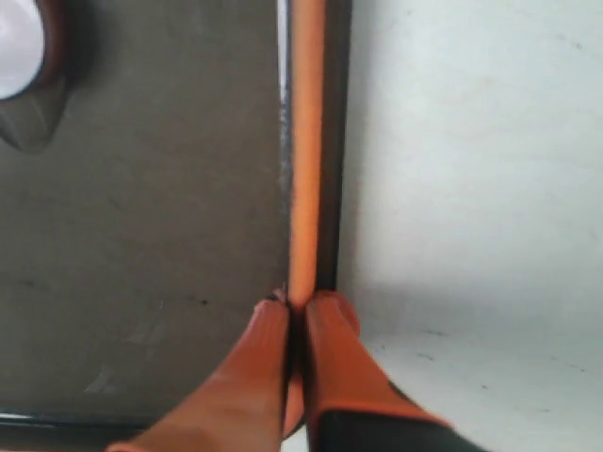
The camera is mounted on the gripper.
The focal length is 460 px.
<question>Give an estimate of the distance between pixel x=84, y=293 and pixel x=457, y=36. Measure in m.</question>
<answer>Roughly 0.118 m</answer>
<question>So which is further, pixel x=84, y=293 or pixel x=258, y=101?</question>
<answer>Pixel x=84, y=293</answer>
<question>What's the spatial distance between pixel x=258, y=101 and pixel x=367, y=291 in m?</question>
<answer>Roughly 0.059 m</answer>
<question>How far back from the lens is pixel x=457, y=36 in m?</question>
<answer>Roughly 0.101 m</answer>
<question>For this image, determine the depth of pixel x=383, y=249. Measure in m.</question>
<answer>Roughly 0.123 m</answer>
